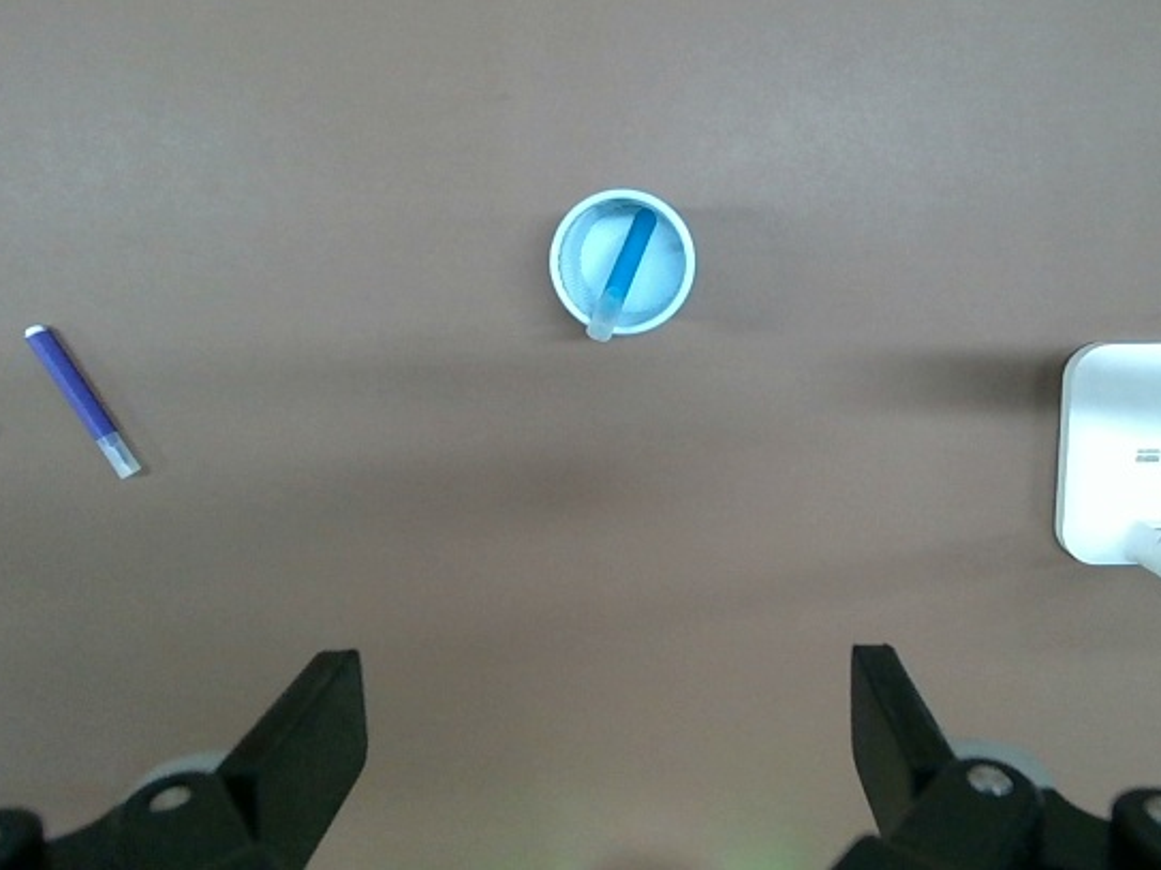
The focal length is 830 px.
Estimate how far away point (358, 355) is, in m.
0.63
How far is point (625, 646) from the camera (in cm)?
66.0
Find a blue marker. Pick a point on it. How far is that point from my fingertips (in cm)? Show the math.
Where the fingertips would meet: at (608, 661), depth ≈ 16.4 cm
Blue marker: at (43, 340), depth ≈ 62.2 cm
Forward = object depth - fingertip depth = 62.2 - 16.4 = 45.8 cm
Right of the fingertips ≈ -46.0 cm
Down from the fingertips ≈ -7.5 cm
Total distance = √(forward² + right² + down²) = √(45.8² + (-46.0)² + (-7.5)²) = 65.3 cm
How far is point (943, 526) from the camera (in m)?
0.64
